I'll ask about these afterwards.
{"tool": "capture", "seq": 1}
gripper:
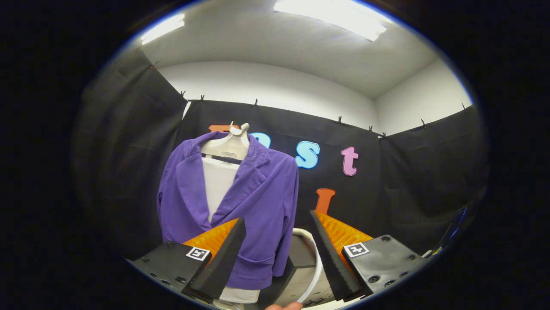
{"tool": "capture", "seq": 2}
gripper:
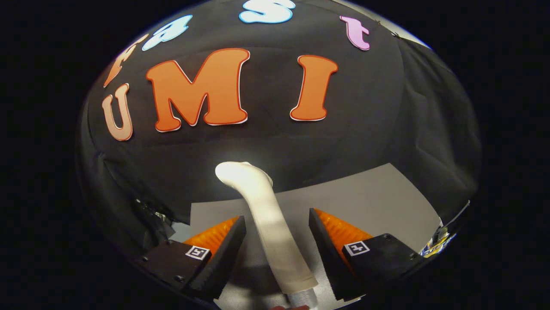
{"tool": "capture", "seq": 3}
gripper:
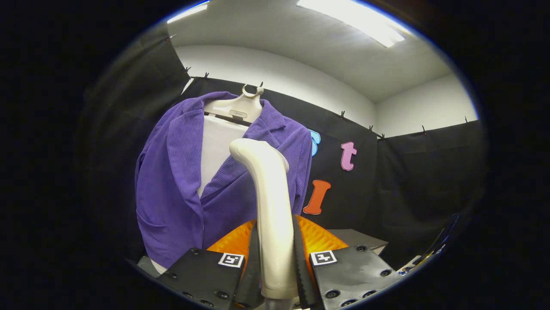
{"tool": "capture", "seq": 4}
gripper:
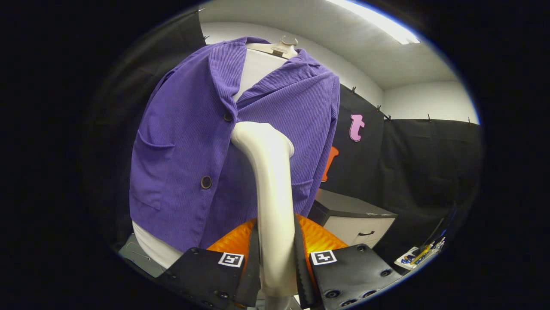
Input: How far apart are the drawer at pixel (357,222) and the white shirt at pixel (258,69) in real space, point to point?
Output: about 21.4 inches
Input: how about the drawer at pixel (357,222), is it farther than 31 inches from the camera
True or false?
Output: false
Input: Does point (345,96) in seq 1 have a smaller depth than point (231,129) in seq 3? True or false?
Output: false
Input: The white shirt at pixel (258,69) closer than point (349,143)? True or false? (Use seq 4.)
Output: true
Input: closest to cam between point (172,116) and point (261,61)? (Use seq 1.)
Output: point (172,116)
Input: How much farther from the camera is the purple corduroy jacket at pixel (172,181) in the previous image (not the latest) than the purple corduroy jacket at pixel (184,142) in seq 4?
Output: 1.4 inches
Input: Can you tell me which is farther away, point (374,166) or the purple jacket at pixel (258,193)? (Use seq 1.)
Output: point (374,166)
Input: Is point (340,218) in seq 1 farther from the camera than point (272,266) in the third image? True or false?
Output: true
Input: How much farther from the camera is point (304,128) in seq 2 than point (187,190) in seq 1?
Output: 7.4 inches
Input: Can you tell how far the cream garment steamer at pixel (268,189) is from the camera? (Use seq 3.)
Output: about 4.8 inches
